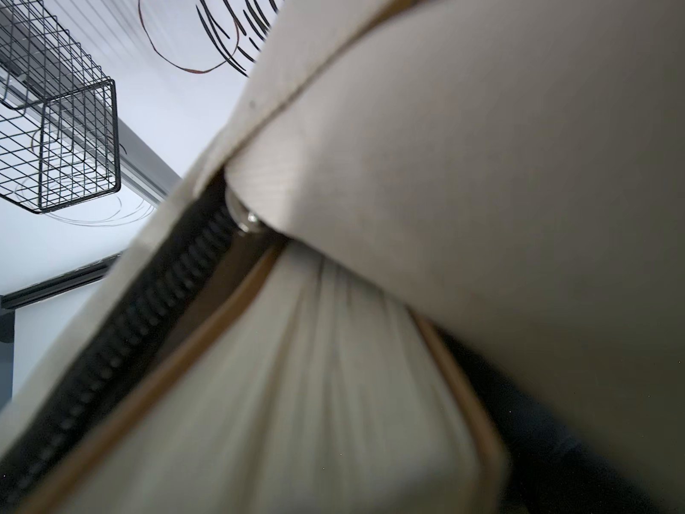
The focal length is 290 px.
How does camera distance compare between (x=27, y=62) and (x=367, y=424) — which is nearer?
(x=367, y=424)

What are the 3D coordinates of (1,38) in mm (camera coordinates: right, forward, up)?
(-355, 293, 212)

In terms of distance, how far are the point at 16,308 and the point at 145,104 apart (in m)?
0.704

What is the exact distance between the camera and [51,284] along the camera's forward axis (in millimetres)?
724

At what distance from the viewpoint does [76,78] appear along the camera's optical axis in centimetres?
34.6

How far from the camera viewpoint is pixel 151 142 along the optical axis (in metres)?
0.500

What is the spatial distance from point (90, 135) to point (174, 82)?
134 mm

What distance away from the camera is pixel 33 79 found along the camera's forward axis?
1.060ft

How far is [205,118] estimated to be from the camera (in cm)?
49.5

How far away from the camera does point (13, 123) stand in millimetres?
386

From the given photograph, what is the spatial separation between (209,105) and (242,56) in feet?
0.325

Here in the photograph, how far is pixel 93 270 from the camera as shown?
730 millimetres

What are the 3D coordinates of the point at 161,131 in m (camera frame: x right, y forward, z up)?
(-0.311, 0.488, 0.201)

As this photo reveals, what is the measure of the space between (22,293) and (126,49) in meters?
0.726

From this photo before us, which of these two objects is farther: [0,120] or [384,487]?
[0,120]

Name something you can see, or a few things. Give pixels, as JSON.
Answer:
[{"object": "zip teeth", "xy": [138, 333]}]

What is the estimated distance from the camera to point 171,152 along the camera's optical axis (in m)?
0.531
